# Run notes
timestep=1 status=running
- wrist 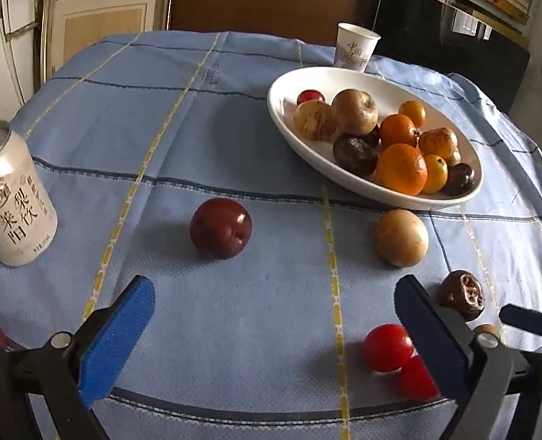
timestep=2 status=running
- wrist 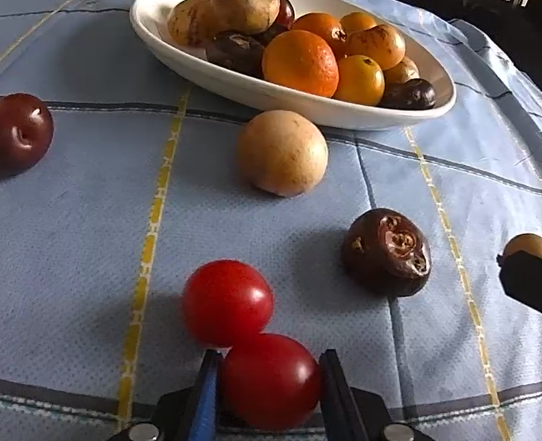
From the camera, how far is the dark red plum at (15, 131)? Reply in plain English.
It's about 145 mm away.
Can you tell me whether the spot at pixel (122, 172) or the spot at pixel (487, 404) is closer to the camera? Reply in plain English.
Should be the spot at pixel (487, 404).
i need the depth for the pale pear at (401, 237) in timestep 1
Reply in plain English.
I'd estimate 197 mm.
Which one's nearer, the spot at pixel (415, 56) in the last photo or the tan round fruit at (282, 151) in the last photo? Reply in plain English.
The tan round fruit at (282, 151) in the last photo is nearer.
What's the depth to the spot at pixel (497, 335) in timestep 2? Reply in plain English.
Approximately 167 mm.
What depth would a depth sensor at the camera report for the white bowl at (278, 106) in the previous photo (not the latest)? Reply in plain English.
278 mm.
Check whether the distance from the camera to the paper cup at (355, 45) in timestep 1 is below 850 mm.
yes
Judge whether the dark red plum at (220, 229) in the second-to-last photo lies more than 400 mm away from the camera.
no
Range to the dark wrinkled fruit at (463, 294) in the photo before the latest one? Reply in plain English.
I'd say 178 mm.
